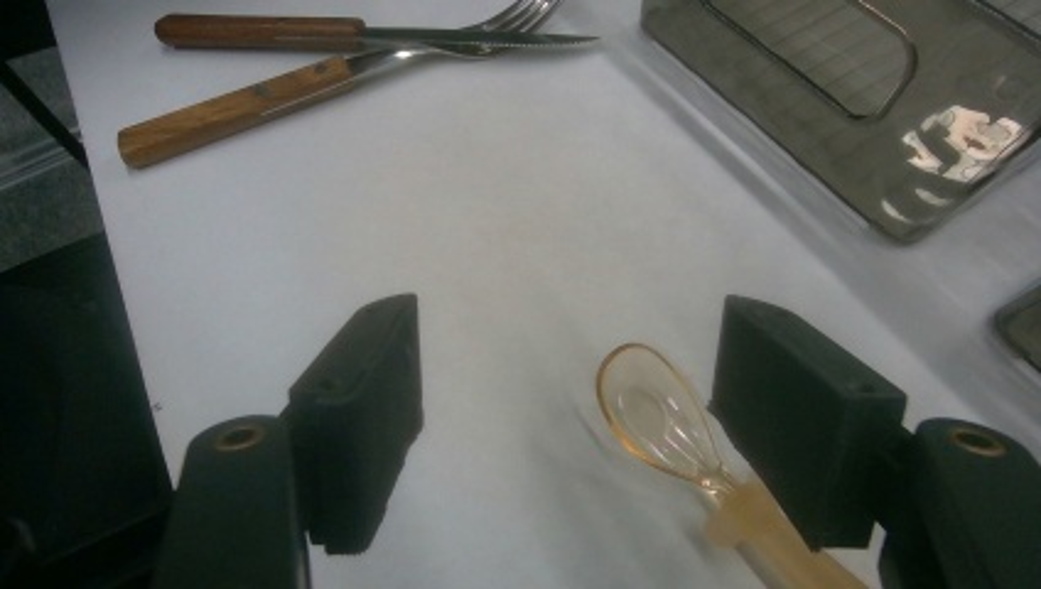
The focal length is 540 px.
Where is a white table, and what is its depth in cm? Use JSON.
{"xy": [489, 222], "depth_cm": 20.0}
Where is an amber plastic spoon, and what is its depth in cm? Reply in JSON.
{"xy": [661, 423], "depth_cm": 16.3}
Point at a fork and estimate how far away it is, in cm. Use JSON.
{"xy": [357, 72], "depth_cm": 22.7}
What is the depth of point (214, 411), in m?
0.171
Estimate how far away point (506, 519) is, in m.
0.153
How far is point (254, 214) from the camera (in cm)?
20.6
